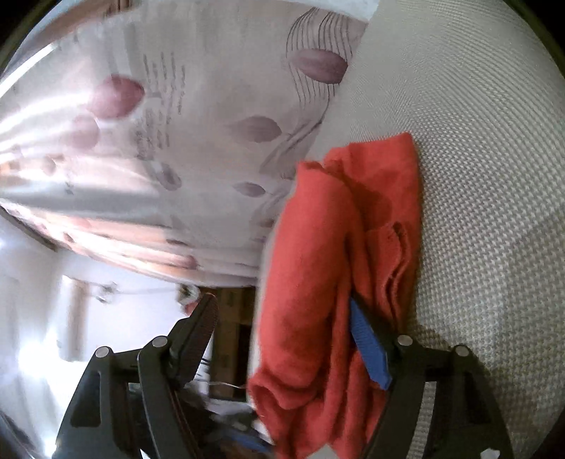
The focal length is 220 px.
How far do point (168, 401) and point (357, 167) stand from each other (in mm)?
181

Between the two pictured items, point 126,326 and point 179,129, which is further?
point 126,326

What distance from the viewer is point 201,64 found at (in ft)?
0.74

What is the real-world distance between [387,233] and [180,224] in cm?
69.0

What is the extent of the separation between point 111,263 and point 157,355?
171.8 centimetres

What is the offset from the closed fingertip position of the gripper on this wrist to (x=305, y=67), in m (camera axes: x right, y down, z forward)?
(0.034, -0.286, 0.112)

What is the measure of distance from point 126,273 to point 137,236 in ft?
3.97

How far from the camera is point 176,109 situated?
0.28 m

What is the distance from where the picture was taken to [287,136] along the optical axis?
365 millimetres

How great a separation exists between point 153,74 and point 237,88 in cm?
15.1

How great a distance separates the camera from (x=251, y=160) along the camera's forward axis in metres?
0.42

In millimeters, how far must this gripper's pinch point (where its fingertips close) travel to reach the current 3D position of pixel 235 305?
1300

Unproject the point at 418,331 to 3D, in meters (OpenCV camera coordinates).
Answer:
(0.075, 0.050, 0.093)

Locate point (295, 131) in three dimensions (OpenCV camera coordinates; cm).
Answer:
(2.6, -19.3, 35.5)

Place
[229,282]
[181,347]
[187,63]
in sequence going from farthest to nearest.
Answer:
[229,282]
[187,63]
[181,347]

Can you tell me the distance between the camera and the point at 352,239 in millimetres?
116

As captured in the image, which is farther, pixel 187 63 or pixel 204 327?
pixel 187 63

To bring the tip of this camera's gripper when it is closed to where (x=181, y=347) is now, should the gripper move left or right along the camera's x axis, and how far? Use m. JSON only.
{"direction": "left", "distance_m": 0.038}

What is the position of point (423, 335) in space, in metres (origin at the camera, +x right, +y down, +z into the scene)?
(0.075, 0.051, 0.089)

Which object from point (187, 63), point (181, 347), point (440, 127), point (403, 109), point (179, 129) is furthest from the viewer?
point (179, 129)

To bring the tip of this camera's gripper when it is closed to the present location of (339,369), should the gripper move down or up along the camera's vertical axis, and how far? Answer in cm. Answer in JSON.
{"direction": "down", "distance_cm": 4.2}

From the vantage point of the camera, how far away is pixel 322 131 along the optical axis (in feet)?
1.03

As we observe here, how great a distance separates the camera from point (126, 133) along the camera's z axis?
0.29m

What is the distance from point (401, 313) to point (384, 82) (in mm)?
191

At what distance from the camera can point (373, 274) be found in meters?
0.11

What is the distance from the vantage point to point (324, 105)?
0.30 m

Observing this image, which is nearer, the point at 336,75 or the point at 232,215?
the point at 336,75
